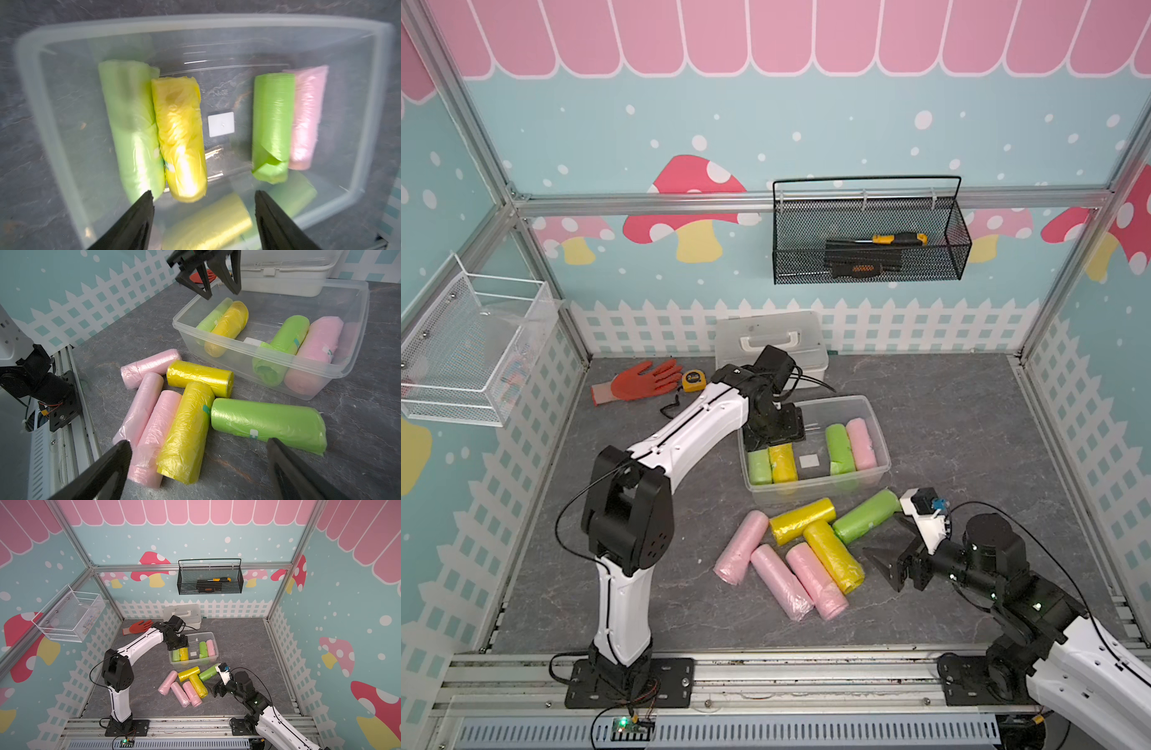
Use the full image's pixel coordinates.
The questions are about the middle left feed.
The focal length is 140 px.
Query: How far the fingers are from the loose yellow roll located at x=186, y=431?
Result: 0.109 metres.
Query: Am I to the right of the loose green roll located at x=267, y=420, meaning I should slide left?
Result: No.
Query: In the approach direction, what's the distance between the fingertips and the loose green roll located at x=267, y=420?
Result: 0.081 metres.
